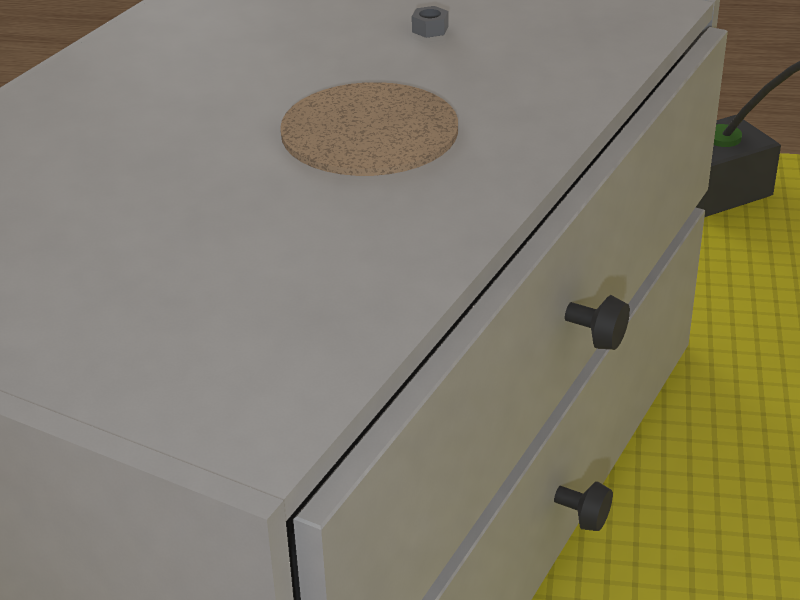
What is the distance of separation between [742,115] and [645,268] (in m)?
0.34

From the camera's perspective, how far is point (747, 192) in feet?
3.71

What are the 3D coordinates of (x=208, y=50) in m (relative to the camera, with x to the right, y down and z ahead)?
(-0.109, -0.143, 0.796)

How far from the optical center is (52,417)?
53.8 cm

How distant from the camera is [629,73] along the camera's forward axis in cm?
76.1

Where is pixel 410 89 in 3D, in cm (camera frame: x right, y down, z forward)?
(0.6, -11.2, 74.3)

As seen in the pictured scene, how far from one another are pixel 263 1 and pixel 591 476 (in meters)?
0.35

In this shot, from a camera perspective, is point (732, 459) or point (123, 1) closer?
point (732, 459)

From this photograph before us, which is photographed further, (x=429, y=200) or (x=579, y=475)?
(x=579, y=475)

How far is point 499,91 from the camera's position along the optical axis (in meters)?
0.75

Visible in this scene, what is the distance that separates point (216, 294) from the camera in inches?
23.72

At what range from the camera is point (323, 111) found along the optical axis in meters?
0.73

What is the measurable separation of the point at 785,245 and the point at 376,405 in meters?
0.63

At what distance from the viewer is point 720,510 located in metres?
0.86

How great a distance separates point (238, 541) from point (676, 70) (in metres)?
0.42

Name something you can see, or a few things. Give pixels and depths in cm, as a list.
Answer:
- nut [430,21]: 79.8 cm

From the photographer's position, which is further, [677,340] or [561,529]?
[677,340]

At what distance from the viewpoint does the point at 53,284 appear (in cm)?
61.1
